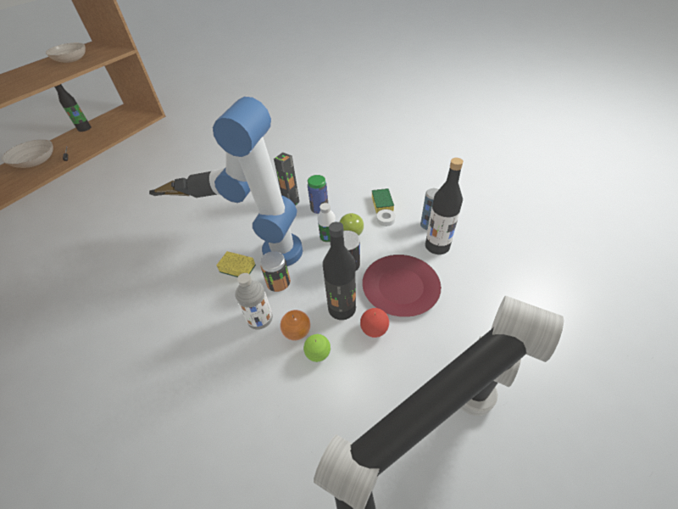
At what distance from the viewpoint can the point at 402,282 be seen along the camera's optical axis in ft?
3.279

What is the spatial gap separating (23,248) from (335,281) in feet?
3.589

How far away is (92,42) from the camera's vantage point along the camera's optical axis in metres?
1.615

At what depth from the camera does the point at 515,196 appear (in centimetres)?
122.9

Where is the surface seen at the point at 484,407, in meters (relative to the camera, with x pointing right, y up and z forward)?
(0.301, -0.316, 0.734)

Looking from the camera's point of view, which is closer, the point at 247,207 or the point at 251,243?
the point at 251,243

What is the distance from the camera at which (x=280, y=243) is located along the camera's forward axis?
40.09 inches

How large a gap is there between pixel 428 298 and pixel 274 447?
0.516m

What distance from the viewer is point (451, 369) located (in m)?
0.480

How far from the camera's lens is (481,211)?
118.5 centimetres

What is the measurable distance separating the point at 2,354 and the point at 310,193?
0.925 meters

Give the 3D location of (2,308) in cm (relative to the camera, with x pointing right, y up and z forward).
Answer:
(-95.7, -15.3, 100.9)

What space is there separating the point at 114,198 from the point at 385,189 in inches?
39.46

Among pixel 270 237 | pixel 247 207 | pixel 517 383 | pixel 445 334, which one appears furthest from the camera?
pixel 247 207

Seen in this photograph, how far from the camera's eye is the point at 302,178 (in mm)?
1357

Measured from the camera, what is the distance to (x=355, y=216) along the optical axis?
3.576 ft

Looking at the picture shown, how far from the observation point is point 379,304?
94.2 centimetres

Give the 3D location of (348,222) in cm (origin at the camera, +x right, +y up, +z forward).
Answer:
(3.0, 9.6, 107.8)

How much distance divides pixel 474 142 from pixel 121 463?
1.530 m

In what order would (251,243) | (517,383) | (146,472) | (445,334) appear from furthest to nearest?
1. (251,243)
2. (445,334)
3. (517,383)
4. (146,472)

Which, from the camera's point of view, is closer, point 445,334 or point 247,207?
point 445,334

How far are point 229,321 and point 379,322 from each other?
399 mm

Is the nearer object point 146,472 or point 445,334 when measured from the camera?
point 146,472
